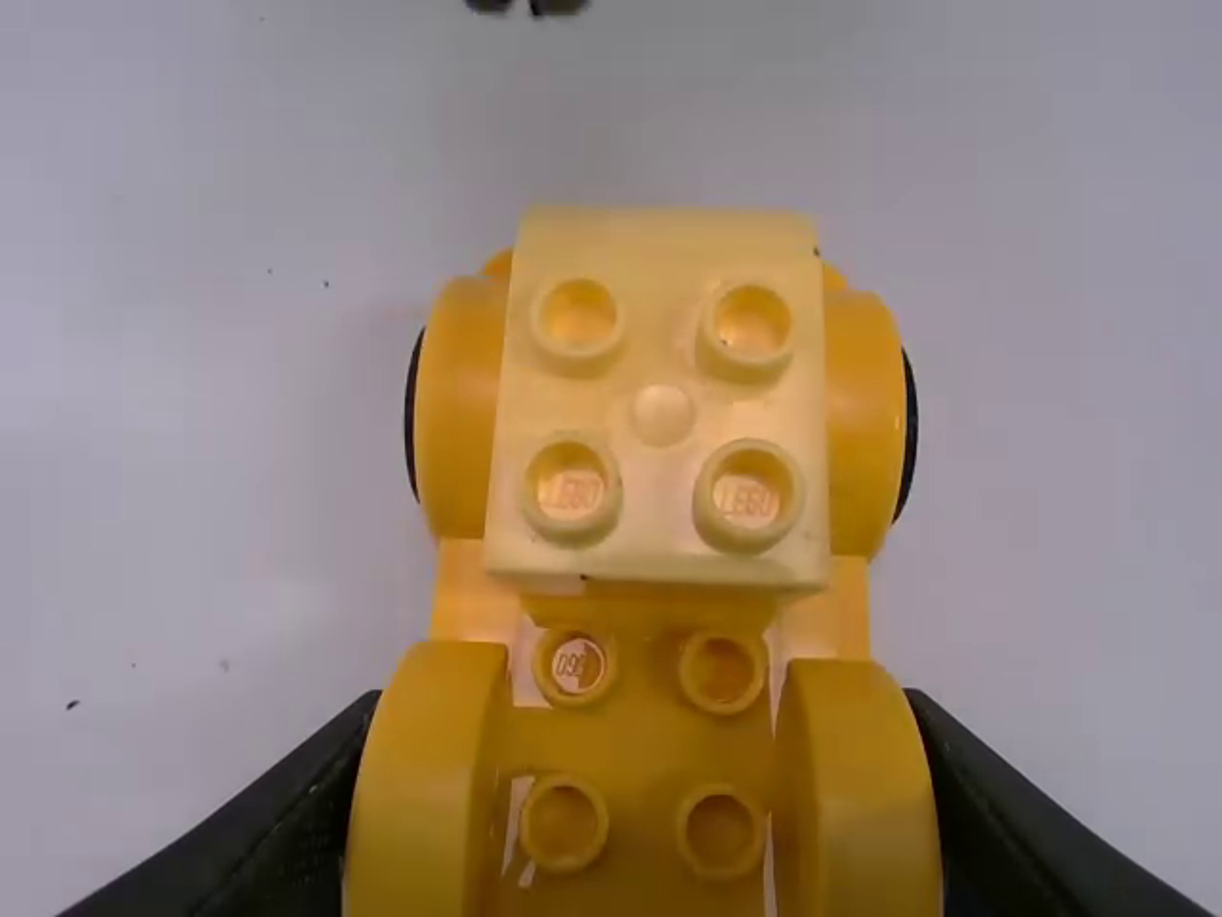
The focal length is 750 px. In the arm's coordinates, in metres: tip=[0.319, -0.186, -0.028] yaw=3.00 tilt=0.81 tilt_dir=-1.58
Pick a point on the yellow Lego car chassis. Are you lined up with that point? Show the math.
Yellow Lego car chassis: pixel (644, 763)
Spot straight below the gripper: (640, 735)
Gap right in the picture ~ 0.003 m
Gap up in the picture ~ -0.003 m
Picture right, in the arm's axes = (cos(yaw), sin(yaw)) = (cos(3.00), sin(3.00)) = (-0.990, 0.141)
Picture up, in the arm's axes = (-sin(yaw), cos(yaw)) = (-0.141, -0.990)
Move = gap right * picture right + gap up * picture up = 0.003 * (-0.990, 0.141) + (-0.003) * (-0.141, -0.990) = (-0.003, 0.003) m
New position = tip + move = (0.319, -0.186) + (-0.003, 0.003) = (0.316, -0.183) m
Distance to move = sqrt((-0.003)**2 + 0.003**2) = 0.004 m
Lined up (within 0.02 m)? 0.004 < 0.02, so yes
